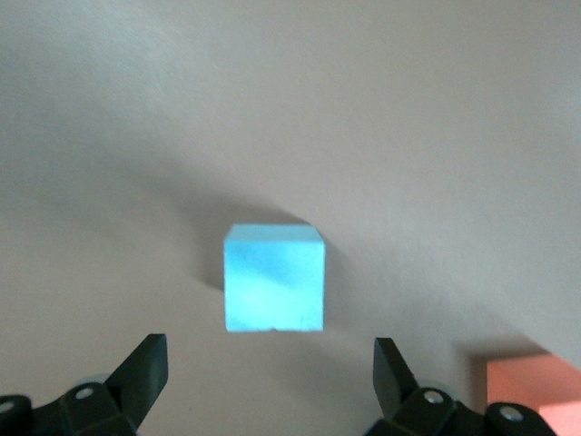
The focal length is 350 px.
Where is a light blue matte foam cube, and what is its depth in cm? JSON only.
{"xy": [273, 261], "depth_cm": 21.6}
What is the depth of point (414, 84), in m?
0.26
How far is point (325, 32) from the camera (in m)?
0.25
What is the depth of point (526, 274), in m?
0.29
